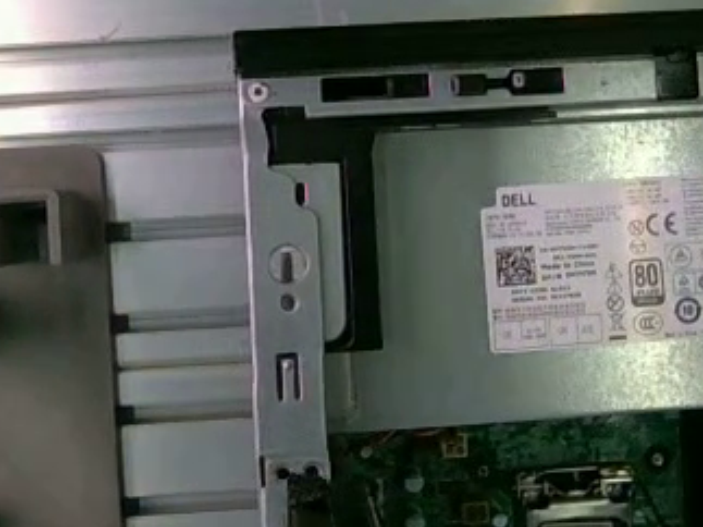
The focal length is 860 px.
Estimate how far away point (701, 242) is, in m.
0.222
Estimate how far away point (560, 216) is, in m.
0.221
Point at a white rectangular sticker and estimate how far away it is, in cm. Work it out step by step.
Location: (662, 258)
Edge pixels: (624, 182), (636, 339)
Span in the image = sqrt((636 - 624)**2 + (339 - 182)**2) = 157 px
True span ~ 4.0 cm
Depth = focal length * true span / span in the image = 860 * 4.0 / 157 = 21.9 cm
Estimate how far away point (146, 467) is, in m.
0.372
